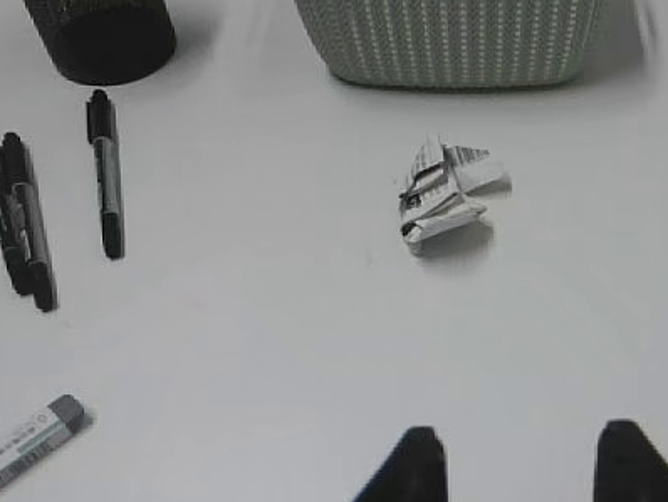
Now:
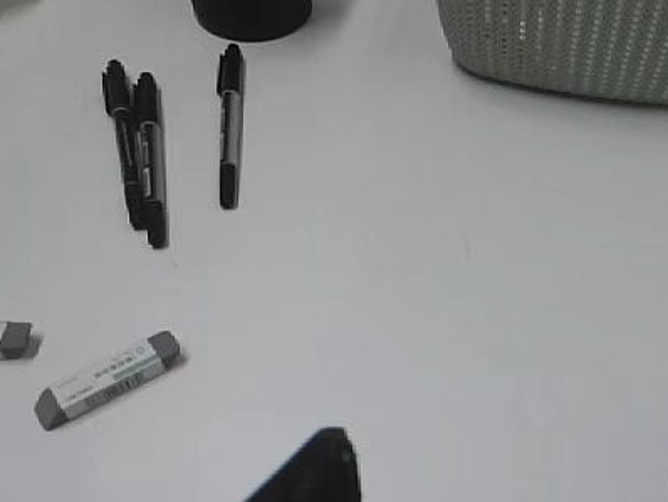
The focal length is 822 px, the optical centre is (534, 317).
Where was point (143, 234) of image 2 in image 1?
[29, 299]
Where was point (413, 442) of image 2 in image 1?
[339, 463]
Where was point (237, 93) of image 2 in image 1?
[109, 139]
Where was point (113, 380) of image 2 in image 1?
[18, 454]
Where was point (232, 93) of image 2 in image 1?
[104, 140]
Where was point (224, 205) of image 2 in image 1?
[110, 256]
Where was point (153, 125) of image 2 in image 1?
[25, 185]
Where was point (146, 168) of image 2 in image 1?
[23, 231]
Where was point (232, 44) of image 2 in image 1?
[97, 90]
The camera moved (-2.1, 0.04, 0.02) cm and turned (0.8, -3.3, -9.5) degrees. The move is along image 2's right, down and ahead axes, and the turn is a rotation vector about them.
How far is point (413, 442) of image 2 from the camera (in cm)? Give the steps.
Match in image 1: (339, 463)
Lens distortion: small
With the camera's turn undone = (339, 463) rotated by (-0.8, 3.3, 9.5) degrees = (366, 443)
Disparity in x = 366 - 413 = -47 px
Pixels from centre = 366 - 534 = -168 px
Depth = (focal length · move right - pixels from centre · move ahead) / disparity = (822 · (-2.1) - (-168) · 0.02) / (-47) = (-1726.2 - (-3.36)) / (-47) = -1722.84 / (-47) = 36.7 cm
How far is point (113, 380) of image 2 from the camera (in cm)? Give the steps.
Match in image 1: (18, 454)
Lens distortion: too large to triangulate
Depth ≈ 36.2 cm
